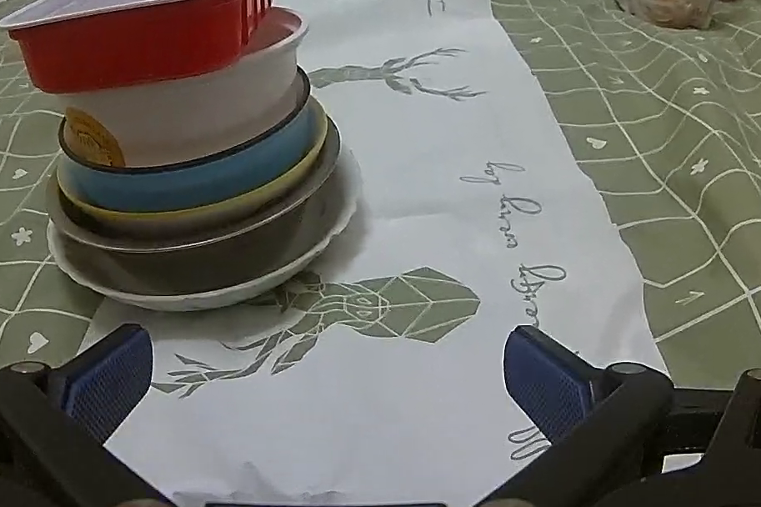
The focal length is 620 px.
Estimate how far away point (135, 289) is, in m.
0.294
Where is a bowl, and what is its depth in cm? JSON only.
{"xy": [173, 122], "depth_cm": 27.2}
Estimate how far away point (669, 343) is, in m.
0.252
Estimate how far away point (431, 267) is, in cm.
32.4
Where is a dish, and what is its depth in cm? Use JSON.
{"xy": [335, 200], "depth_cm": 33.3}
